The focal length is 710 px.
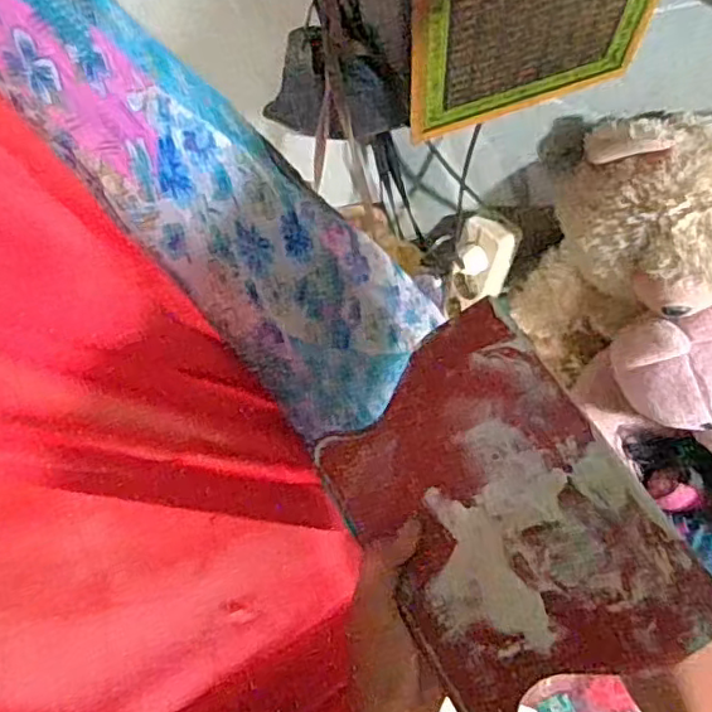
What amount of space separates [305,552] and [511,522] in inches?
8.15

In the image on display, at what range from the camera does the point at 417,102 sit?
55.7 centimetres

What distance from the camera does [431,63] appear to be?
0.524 meters

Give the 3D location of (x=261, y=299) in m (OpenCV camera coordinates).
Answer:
(-0.057, -0.034, 0.432)

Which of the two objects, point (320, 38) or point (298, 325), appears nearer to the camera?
point (298, 325)

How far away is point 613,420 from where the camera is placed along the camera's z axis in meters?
0.845

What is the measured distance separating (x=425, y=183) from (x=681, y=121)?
258 millimetres

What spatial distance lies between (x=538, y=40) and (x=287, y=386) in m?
0.325

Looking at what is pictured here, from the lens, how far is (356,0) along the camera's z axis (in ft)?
1.663

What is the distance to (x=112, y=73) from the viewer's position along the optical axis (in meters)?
0.341

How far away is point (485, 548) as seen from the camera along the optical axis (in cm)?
37.4

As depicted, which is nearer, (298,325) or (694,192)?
(298,325)

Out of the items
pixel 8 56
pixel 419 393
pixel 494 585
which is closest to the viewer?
pixel 8 56

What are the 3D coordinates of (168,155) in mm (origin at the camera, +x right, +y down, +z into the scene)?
(-97, -104, 371)

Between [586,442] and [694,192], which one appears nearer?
[586,442]

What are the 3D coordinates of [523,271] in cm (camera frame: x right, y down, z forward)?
(21.7, -10.9, 91.0)

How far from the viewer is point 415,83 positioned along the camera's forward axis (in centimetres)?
53.8

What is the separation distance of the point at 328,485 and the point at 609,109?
0.480 m

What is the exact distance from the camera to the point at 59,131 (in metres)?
0.339

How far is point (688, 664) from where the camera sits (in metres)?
0.450

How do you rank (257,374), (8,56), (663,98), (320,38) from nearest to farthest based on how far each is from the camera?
(8,56), (257,374), (320,38), (663,98)

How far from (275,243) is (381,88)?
0.211m

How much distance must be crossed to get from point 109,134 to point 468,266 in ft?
1.716
